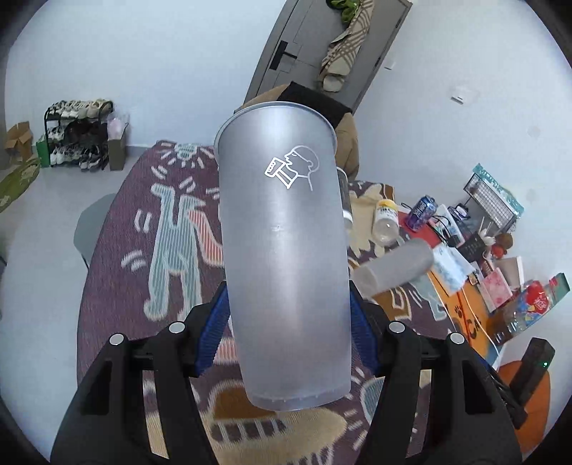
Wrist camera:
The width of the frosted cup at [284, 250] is 6.1 cm.
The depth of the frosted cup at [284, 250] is 9.4 cm.
